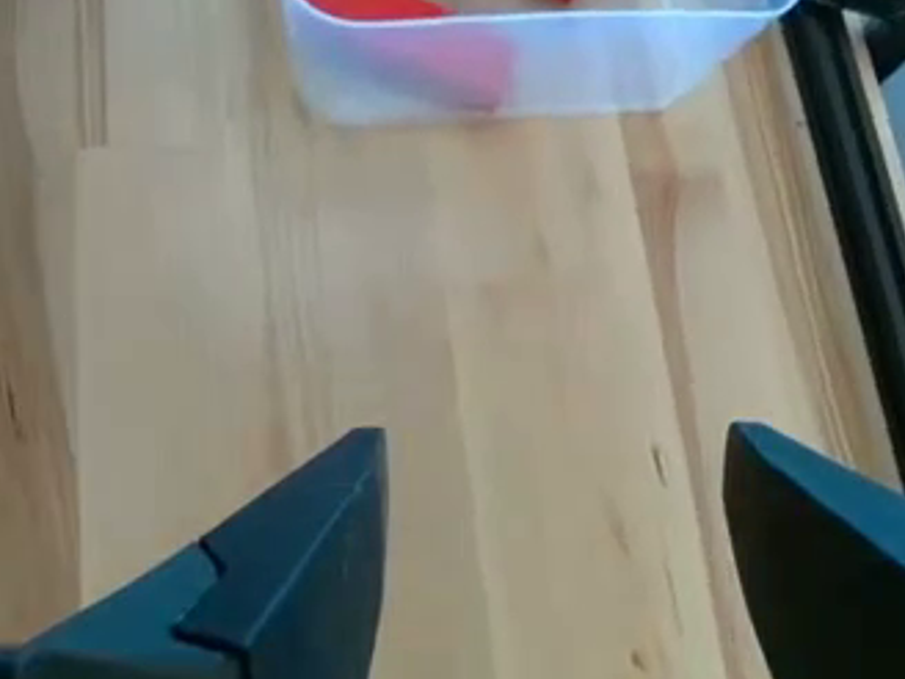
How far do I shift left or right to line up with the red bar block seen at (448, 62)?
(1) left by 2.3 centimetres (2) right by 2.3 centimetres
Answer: (1)
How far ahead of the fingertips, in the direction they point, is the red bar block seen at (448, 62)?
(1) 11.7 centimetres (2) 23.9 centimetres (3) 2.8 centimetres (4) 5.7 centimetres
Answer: (2)
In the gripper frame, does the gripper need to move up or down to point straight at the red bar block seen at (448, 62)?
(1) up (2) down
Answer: (1)
